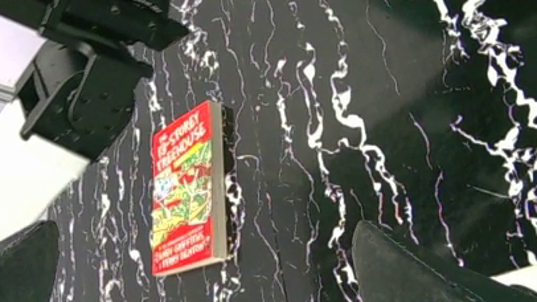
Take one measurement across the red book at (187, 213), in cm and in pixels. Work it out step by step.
Physical size ≈ 19.8 cm
Edge pixels: (183, 115), (190, 267)
Size in pixels = √((190 − 183)² + (267 − 115)²) = 152 px
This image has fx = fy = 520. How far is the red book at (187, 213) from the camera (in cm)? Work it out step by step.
Depth = focal length × physical size / size in pixels = 520 × 19.8 / 152 = 67.7 cm
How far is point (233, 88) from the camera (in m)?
0.643
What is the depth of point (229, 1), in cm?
68.8
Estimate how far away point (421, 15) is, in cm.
44.9
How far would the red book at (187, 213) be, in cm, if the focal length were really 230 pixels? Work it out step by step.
Depth = focal length × physical size / size in pixels = 230 × 19.8 / 152 = 30.0 cm
